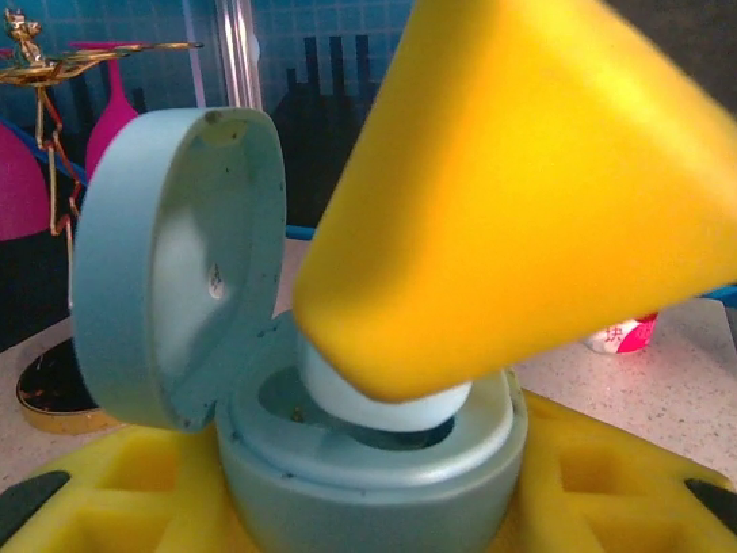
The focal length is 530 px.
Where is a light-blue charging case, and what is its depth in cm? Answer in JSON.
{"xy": [380, 472], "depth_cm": 5.2}
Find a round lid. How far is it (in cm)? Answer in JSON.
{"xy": [176, 269], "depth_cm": 7.0}
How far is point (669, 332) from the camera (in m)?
0.531
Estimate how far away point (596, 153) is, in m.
0.035
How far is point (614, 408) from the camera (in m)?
0.434
